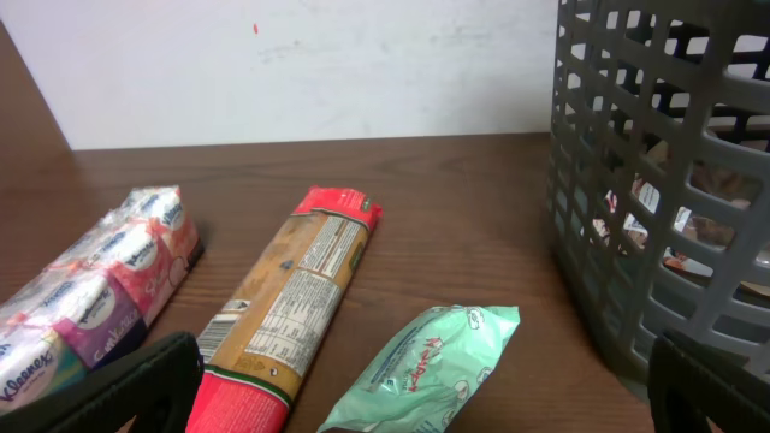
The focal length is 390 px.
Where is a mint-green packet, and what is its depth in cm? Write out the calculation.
Position in the image: (431, 367)
Opposite edges: (387, 344), (461, 406)
Size in the image = √((461 - 387)² + (406 - 344)²) = 97 px
Physical size ≈ 5.6 cm
Distance = focal length · physical size / size in the image = 390 · 5.6 / 97 = 22.5 cm
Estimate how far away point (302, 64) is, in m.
0.556
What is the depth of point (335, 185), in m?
0.499
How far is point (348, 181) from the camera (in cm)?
50.6
